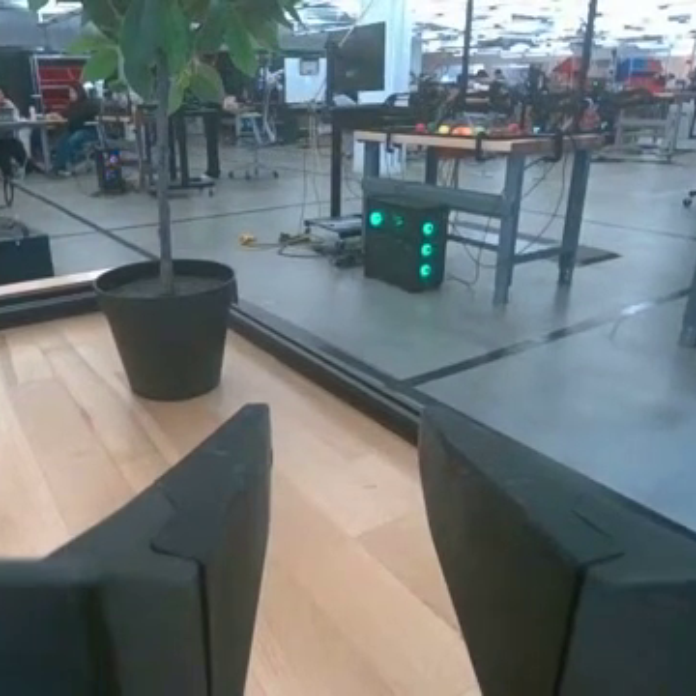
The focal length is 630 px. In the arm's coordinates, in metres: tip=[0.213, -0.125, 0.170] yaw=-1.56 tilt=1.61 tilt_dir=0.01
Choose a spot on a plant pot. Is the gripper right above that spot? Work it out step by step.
Plant pot: pixel (171, 327)
Going straight down, the gripper lands: below the image
Offset right in the image ≈ -0.105 m
Offset up in the image ≈ 0.384 m
Image right, in the arm's axes = (cos(yaw), sin(yaw)) = (cos(-1.56), sin(-1.56)) = (0.011, -1.000)
Image up, in the arm's axes = (-sin(yaw), cos(yaw)) = (1.000, 0.011)
Move = offset right * image right + offset up * image up = -0.105 * (0.011, -1.000) + 0.384 * (1.000, 0.011) = (0.383, 0.109) m
Target = tip + move = (0.213, -0.125) + (0.383, 0.109) = (0.596, -0.016) m
Distance to move = sqrt(0.383^2 + 0.109^2) = 0.398 m
Lined up (within 0.02 m)? 0.398 >= 0.02, so no
